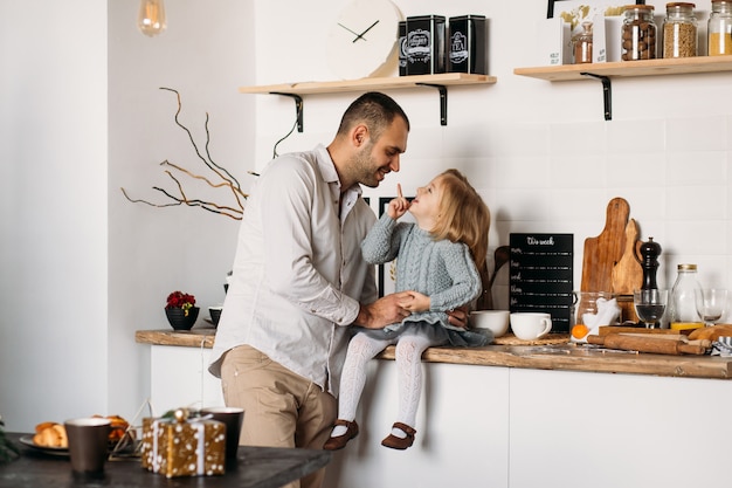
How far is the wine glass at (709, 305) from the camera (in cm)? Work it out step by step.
Opposite edges: (711, 288), (711, 325)
Real size ≈ 11.4 cm
Size in the image = 325 − 288 = 37 px
Focal length ≈ 1100 px
Depth = focal length × real size / size in the image = 1100 × 11.4 / 37 = 338.9 cm
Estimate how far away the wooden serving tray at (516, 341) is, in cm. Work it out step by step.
Opposite edges: (494, 339), (570, 340)
Real size ≈ 23.8 cm
Size in the image = √((570 − 494)² + (340 − 339)²) = 76 px
Depth = focal length × real size / size in the image = 1100 × 23.8 / 76 = 344.5 cm
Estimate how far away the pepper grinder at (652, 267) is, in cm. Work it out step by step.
Opposite edges: (650, 237), (650, 290)
Real size ≈ 16.7 cm
Size in the image = 290 − 237 = 53 px
Depth = focal length × real size / size in the image = 1100 × 16.7 / 53 = 346.6 cm
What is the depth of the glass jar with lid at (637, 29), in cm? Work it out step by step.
Opposite edges: (639, 4), (639, 60)
Real size ≈ 17.5 cm
Size in the image = 60 − 4 = 56 px
Depth = focal length × real size / size in the image = 1100 × 17.5 / 56 = 343.8 cm
